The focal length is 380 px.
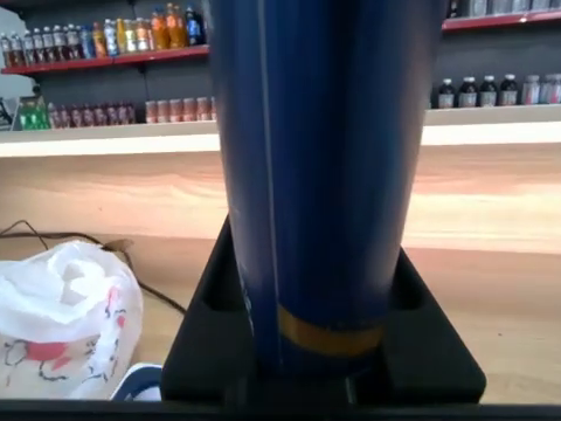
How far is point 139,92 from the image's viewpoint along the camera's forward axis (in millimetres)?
2173

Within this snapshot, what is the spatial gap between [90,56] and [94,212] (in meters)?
1.667

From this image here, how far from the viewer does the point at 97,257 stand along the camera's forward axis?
37.5 centimetres

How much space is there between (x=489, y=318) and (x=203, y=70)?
80.61 inches

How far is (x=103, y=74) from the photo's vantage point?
2.158 metres

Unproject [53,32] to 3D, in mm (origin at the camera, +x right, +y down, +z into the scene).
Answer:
(-1161, -910, 1914)

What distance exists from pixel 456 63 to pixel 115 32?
5.366 ft

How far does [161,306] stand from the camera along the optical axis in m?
0.426

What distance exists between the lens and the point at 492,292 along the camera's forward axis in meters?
0.387

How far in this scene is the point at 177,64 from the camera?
212.2 cm

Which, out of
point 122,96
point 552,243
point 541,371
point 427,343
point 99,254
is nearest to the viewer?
point 427,343

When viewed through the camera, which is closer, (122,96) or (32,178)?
(32,178)

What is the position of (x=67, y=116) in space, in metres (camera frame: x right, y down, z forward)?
(-1.137, -0.499, 2.001)

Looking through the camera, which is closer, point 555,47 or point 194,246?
point 194,246

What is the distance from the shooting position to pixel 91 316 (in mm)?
345

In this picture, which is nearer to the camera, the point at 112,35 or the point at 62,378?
the point at 62,378

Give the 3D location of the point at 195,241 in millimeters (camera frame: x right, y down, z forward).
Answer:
(-132, 49, 589)

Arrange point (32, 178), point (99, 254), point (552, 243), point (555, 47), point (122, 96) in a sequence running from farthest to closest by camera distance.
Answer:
point (122, 96) → point (555, 47) → point (32, 178) → point (552, 243) → point (99, 254)

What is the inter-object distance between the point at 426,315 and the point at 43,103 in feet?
8.447

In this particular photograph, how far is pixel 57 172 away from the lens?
61.3 centimetres

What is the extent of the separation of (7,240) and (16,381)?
1.181 feet

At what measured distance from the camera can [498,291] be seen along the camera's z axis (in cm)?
39.0

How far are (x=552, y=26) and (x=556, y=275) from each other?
1644mm
